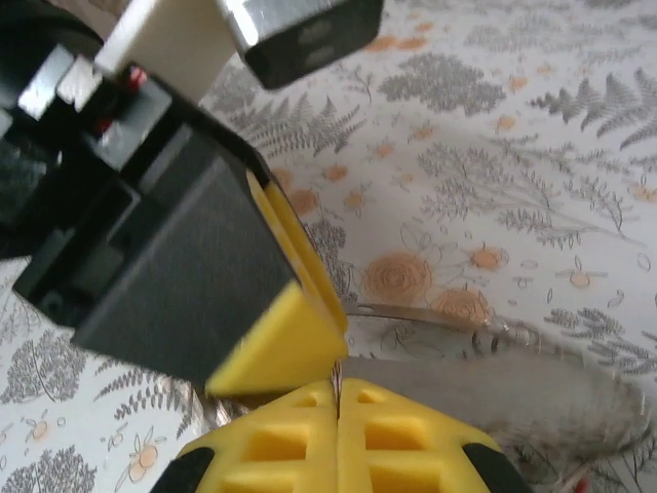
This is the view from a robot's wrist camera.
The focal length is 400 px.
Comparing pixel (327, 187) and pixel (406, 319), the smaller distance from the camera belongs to pixel (406, 319).
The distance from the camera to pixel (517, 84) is 33.7 cm.
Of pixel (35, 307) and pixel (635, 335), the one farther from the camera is pixel (635, 335).
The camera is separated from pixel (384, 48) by 44.2 cm.
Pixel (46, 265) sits 9.6 cm from the camera.
